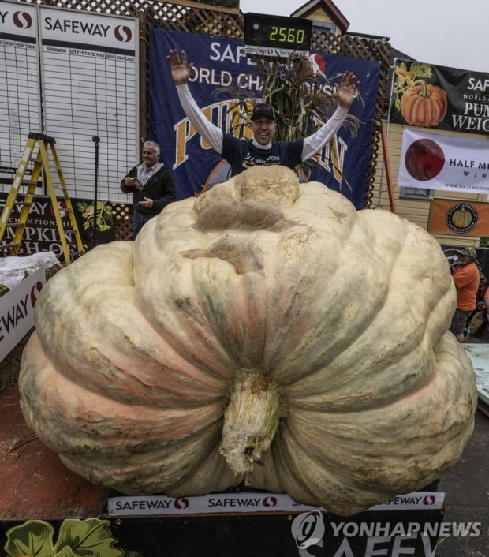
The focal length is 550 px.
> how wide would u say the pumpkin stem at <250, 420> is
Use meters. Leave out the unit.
0.18
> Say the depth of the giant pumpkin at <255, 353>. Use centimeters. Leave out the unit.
182
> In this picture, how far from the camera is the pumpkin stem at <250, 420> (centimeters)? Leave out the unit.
176
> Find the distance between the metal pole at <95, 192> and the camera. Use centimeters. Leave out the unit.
509
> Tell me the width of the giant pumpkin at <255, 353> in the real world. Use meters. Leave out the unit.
1.47
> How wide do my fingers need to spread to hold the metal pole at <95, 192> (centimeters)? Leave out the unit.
4
